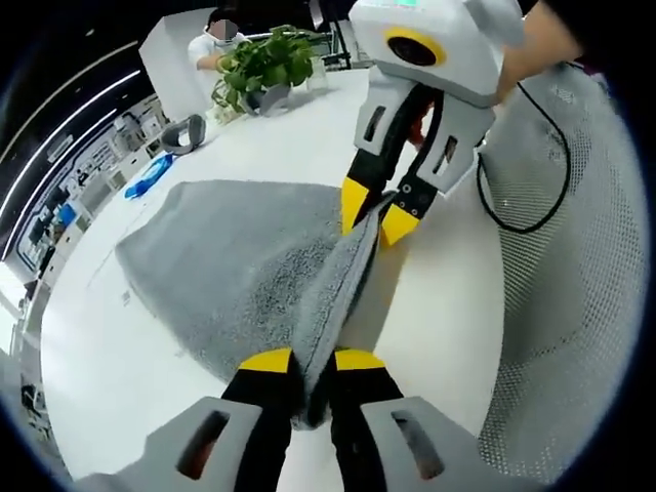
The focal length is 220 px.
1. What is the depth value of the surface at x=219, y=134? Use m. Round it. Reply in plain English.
The depth of the surface at x=219, y=134 is 0.54 m.
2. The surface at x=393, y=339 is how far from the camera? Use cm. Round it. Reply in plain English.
In this image, the depth of the surface at x=393, y=339 is roughly 11 cm.
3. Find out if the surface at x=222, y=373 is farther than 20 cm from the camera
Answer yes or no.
no
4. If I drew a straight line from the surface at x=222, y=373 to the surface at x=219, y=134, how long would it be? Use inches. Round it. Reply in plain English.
Measured point to point, the surface at x=222, y=373 and the surface at x=219, y=134 are 25 in apart.
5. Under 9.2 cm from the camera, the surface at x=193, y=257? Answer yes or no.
no
